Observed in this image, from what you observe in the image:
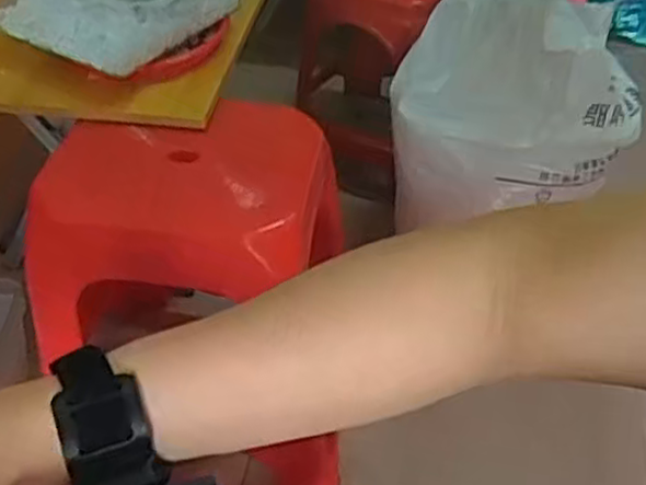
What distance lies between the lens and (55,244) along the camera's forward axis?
0.893m

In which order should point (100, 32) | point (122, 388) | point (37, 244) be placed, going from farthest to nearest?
1. point (100, 32)
2. point (37, 244)
3. point (122, 388)

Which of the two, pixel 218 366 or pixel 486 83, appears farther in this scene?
pixel 486 83

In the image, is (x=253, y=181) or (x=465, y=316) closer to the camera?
(x=465, y=316)

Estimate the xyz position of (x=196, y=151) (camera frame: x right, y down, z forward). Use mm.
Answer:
(-154, -113, 956)

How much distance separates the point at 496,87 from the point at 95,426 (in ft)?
2.774

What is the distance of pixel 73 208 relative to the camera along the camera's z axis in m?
0.879

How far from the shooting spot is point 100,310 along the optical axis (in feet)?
4.457

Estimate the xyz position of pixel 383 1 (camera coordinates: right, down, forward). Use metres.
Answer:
(0.115, -0.453, 1.423)

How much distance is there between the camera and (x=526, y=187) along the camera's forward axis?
1.153 m

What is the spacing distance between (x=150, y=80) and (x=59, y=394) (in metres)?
0.768

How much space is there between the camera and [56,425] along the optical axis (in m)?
0.333

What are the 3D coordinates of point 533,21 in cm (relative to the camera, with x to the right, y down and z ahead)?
(27.4, -28.7, 97.5)

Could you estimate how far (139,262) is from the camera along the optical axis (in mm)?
881

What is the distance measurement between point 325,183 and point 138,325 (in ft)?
1.779

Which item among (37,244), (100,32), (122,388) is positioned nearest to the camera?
(122,388)

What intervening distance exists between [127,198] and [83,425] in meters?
0.587

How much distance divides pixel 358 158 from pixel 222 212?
0.698 metres

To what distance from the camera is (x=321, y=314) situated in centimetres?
35.5

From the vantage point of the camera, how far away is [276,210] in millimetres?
947

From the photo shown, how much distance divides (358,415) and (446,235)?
0.318ft

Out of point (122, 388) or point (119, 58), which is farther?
point (119, 58)

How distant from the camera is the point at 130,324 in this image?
1.381m
